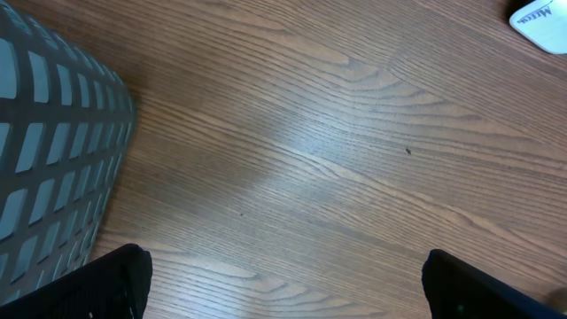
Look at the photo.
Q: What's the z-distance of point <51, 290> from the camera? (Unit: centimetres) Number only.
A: 6.3
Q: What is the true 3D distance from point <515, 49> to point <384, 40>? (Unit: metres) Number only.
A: 0.170
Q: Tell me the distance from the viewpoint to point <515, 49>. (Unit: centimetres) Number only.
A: 35.5
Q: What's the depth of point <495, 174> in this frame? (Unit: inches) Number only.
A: 14.7
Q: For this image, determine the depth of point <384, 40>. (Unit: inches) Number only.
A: 13.3
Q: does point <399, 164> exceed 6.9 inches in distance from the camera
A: yep
